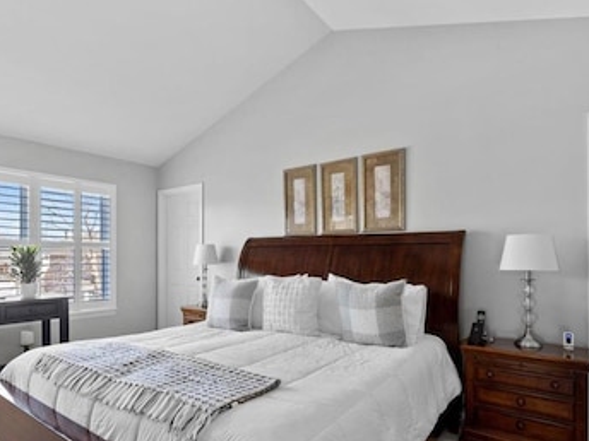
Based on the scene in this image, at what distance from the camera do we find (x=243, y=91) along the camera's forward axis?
460 centimetres

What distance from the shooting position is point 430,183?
138 inches

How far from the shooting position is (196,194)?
5184 mm

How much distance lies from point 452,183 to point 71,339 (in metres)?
4.13

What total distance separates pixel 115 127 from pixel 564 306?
428cm

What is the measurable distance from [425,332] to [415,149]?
1448 millimetres

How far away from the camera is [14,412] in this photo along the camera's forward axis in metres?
2.04

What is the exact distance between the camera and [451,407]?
2955 millimetres

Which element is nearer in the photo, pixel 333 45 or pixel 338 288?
pixel 338 288

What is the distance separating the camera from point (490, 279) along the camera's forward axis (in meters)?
3.21

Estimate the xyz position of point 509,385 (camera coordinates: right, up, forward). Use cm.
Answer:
(131, -104, 267)

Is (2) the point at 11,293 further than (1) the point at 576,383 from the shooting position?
Yes

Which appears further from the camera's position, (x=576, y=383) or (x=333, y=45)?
(x=333, y=45)

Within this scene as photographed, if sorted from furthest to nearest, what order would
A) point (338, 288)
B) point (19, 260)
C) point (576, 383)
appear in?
point (19, 260), point (338, 288), point (576, 383)

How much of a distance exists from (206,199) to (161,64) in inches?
64.1

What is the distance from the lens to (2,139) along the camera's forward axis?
13.4ft

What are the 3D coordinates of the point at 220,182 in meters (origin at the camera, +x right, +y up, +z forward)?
(-0.88, 0.41, 4.86)

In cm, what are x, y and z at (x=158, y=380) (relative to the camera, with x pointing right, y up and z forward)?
(-59, -70, 172)

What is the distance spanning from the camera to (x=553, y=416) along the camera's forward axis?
8.29ft

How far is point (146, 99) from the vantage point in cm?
417

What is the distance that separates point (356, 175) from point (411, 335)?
60.6 inches

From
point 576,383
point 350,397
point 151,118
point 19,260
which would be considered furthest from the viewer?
point 151,118

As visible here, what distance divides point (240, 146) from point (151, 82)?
115 cm
